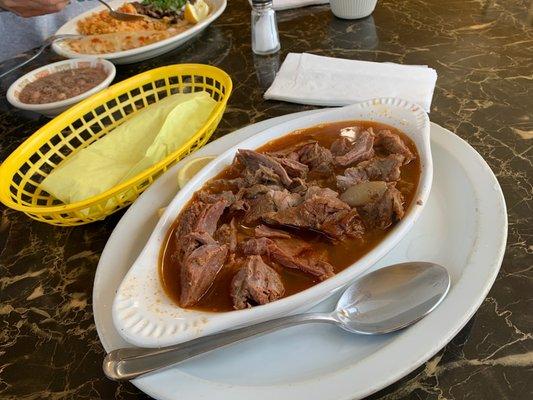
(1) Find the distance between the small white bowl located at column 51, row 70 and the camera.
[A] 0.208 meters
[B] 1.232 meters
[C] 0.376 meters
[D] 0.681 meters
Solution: D
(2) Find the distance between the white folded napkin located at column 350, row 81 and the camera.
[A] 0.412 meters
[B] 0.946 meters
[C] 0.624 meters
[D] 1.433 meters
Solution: C
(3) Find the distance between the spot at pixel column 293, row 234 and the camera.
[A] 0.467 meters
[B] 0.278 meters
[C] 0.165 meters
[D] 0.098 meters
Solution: A
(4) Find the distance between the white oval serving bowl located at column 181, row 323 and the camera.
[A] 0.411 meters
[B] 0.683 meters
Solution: A
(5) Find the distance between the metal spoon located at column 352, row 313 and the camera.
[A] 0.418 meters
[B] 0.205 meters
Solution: A
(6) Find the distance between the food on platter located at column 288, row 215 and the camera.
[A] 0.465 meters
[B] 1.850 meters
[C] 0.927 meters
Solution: A
